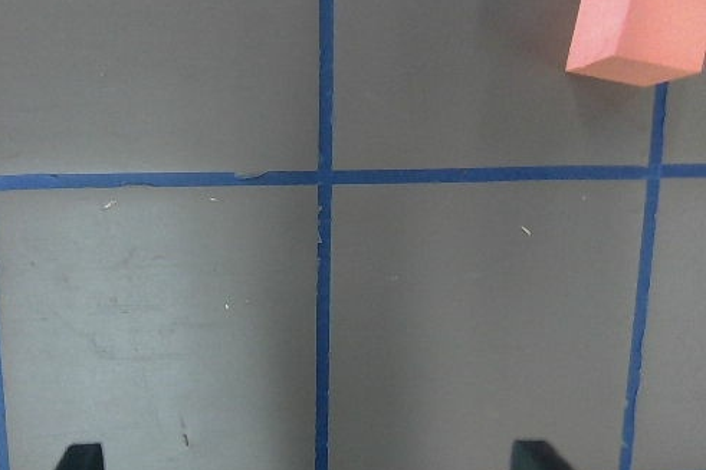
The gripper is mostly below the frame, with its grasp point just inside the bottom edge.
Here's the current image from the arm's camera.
How big is the sideways gap from the hand to the orange block, and which way? [inches] Use signs: + is right.
8.5

In the tool frame, what's the up-or-down component of the offset to the orange block from the tool axis? [inches] Use signs: + is down.
-5.7

If we only count the gripper's forward direction, how far is the orange block from the fingertips? [inches]
11.5

